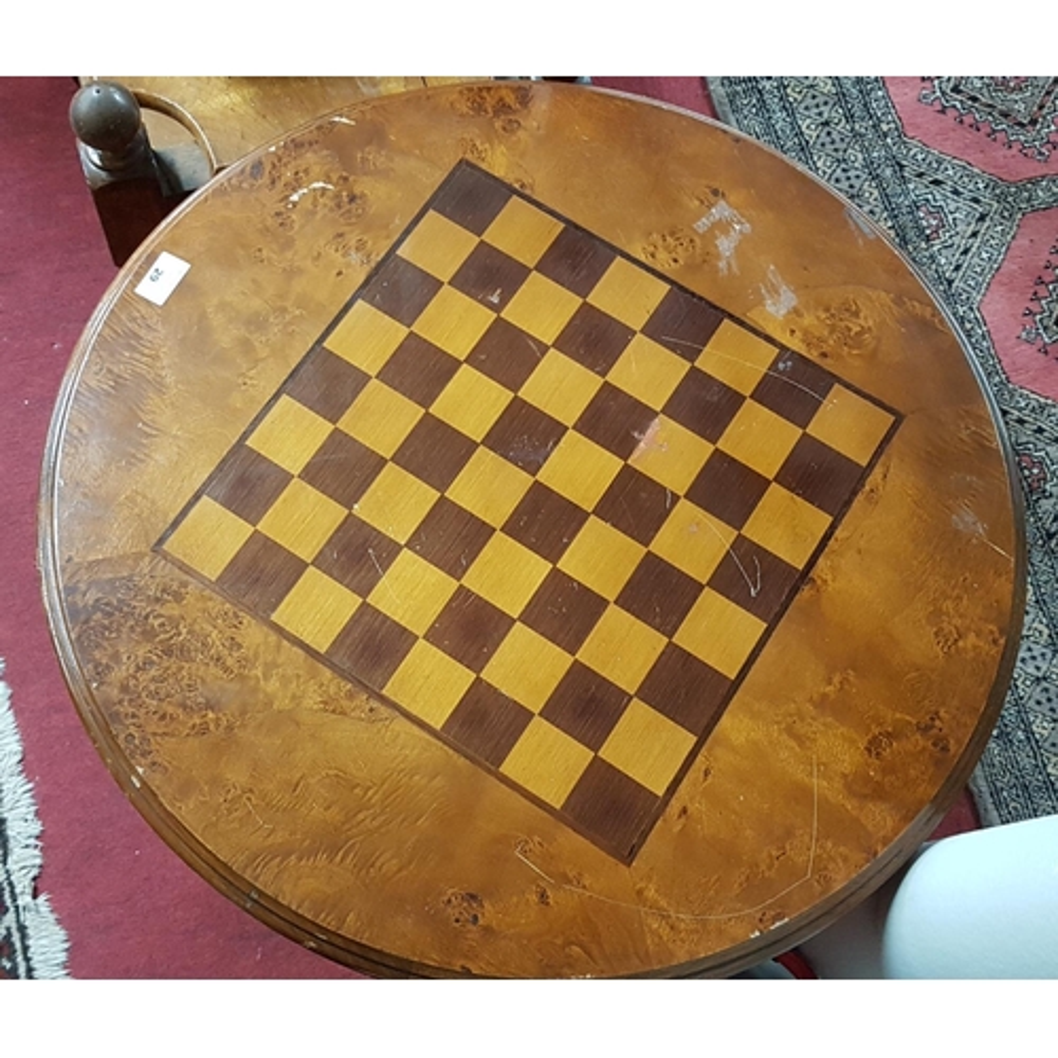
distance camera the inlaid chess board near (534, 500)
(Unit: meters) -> 1.182 m
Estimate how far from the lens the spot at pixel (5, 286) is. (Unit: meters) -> 1.647 m
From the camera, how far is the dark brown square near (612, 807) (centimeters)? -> 111.8 cm
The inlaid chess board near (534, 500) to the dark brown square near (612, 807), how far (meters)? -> 0.201 m
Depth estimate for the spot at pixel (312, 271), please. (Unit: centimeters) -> 122.4 cm
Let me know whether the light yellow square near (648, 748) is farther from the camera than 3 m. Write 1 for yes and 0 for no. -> 0
